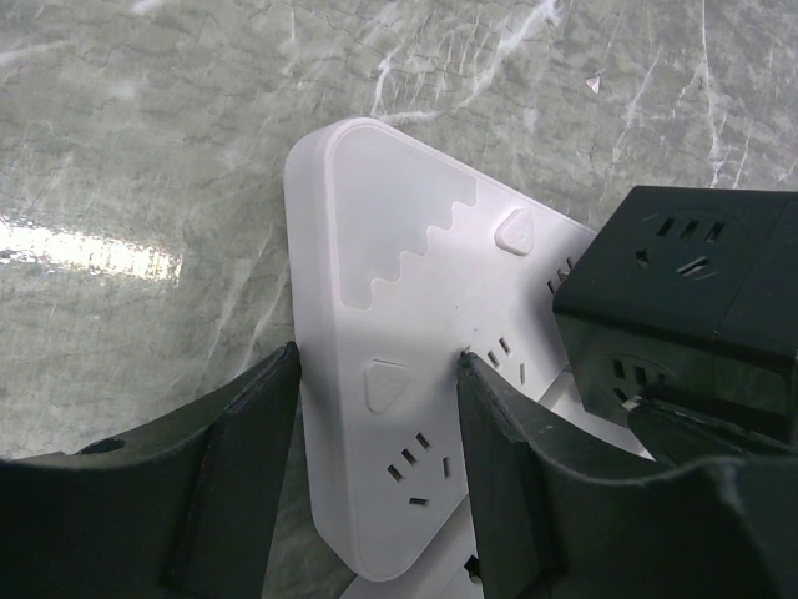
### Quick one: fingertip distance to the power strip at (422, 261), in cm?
From the fingertips, the distance to the power strip at (422, 261) comes to 3.3 cm.

